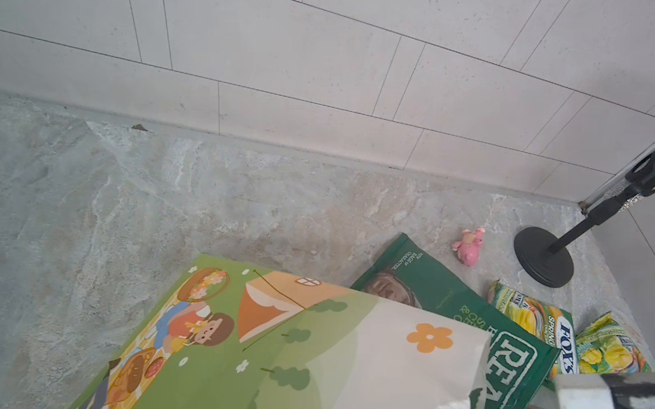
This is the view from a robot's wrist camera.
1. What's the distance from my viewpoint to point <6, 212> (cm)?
That's 41.5 centimeters.
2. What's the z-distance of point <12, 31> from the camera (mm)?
489 millimeters.
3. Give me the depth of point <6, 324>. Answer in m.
About 0.343 meters.
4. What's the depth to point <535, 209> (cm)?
67.9 centimeters or so.
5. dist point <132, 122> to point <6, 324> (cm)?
approx 29.8 centimeters
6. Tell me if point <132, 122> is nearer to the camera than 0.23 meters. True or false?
false
